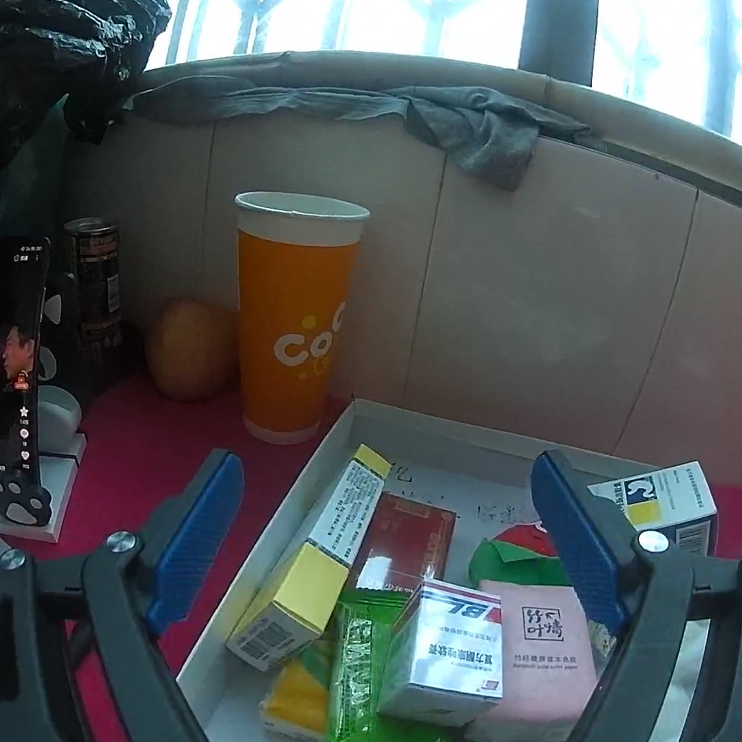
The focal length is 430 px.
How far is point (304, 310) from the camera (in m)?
0.253
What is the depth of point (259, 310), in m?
0.253
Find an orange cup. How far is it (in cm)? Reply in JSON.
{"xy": [297, 242], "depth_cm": 23.0}
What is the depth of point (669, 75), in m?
0.374
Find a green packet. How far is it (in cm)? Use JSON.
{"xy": [355, 657], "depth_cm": 12.9}
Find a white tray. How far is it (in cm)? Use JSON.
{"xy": [470, 469], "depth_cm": 29.5}
